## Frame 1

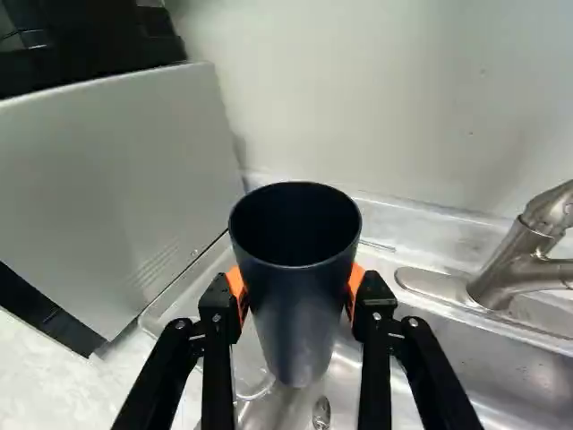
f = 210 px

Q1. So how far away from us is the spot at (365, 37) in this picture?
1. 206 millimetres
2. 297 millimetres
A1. 2.

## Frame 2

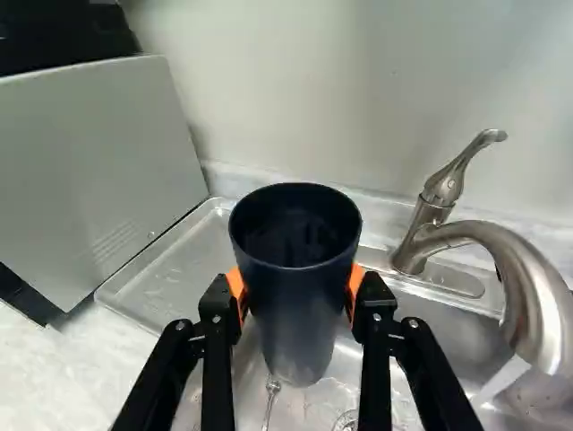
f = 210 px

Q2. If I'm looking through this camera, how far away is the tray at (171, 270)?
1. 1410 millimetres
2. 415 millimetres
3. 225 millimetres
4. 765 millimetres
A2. 2.

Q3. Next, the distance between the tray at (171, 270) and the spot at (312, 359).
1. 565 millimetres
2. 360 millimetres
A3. 2.

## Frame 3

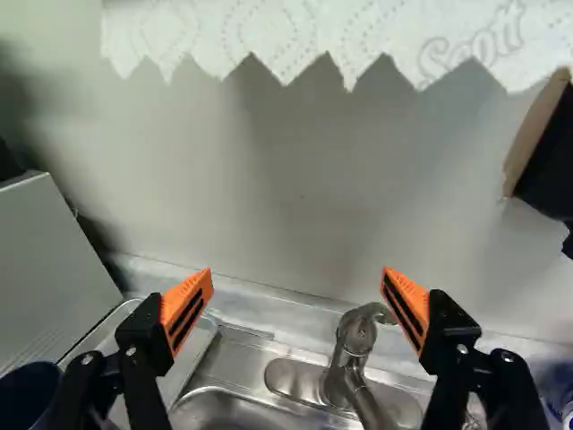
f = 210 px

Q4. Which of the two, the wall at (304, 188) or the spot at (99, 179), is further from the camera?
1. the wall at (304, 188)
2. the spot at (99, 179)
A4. 2.

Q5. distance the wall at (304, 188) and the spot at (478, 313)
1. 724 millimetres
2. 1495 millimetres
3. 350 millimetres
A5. 3.

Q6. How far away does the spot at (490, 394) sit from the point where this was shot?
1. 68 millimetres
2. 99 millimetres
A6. 2.

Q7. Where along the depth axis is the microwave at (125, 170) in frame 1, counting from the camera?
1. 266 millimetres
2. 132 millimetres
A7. 1.

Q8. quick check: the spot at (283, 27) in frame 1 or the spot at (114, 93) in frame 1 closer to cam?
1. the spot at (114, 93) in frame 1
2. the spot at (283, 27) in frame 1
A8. 1.

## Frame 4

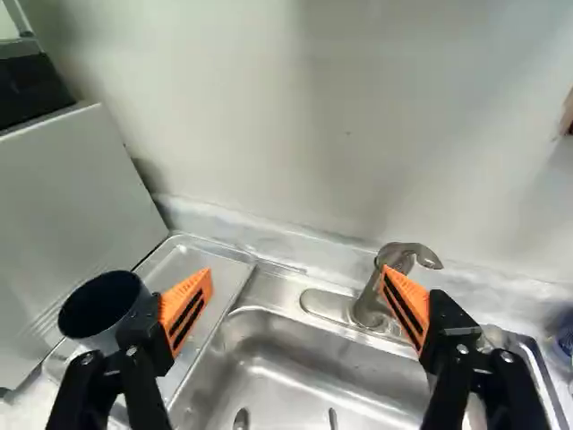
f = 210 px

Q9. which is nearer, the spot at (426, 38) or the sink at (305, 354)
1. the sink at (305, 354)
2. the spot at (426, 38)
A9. 2.

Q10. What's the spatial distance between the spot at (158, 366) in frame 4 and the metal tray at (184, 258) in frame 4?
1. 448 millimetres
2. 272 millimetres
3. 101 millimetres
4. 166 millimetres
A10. 1.

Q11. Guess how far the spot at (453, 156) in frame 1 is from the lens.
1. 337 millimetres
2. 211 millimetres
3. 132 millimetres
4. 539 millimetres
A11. 1.

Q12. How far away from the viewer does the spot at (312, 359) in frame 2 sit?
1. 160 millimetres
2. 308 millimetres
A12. 1.

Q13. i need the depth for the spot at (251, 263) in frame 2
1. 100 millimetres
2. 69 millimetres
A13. 1.

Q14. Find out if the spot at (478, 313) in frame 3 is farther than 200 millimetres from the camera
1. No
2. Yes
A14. 2.

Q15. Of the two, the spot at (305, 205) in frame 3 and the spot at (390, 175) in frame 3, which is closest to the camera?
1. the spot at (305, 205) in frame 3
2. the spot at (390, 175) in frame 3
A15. 2.

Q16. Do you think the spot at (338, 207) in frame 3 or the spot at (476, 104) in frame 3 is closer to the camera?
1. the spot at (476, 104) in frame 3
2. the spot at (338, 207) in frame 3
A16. 1.

